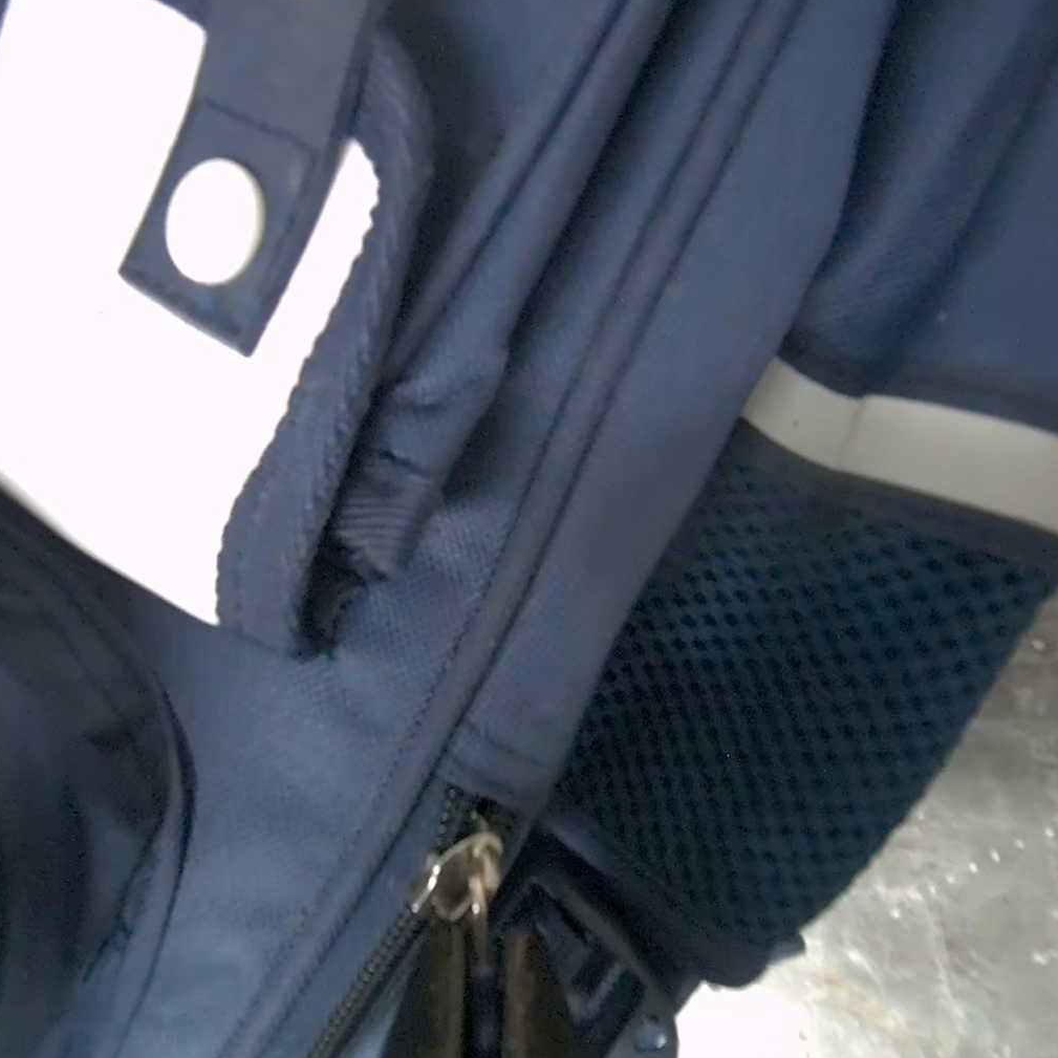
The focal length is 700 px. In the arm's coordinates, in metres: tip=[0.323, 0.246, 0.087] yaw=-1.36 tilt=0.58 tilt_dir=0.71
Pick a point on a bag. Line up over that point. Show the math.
Bag: at (296, 410)
Spot straight below the gripper: (484, 958)
Gap right in the picture: about -0.022 m
Gap up in the picture: about 0.068 m
Picture right, in the arm's axes = (cos(yaw), sin(yaw)) = (cos(-1.36), sin(-1.36)) = (0.209, -0.978)
Picture up, in the arm's axes = (-sin(yaw), cos(yaw)) = (0.978, 0.209)
Move = gap right * picture right + gap up * picture up = -0.022 * (0.209, -0.978) + 0.068 * (0.978, 0.209) = (0.062, 0.036) m
Target = tip + move = (0.323, 0.246) + (0.062, 0.036) = (0.385, 0.282) m
Length of the move = sqrt(0.062^2 + 0.036^2) = 0.072 m
Lined up before moving (within 0.02 m)? 0.072 >= 0.02, so no
